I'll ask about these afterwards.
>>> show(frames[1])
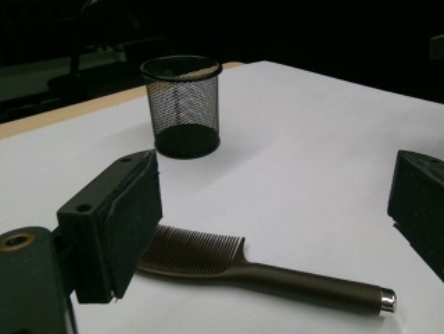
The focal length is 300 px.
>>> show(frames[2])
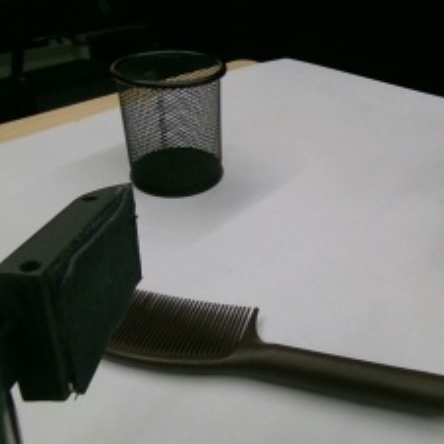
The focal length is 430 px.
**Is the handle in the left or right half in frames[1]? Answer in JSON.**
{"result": "right"}

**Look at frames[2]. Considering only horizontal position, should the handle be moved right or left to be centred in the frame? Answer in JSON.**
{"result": "left"}

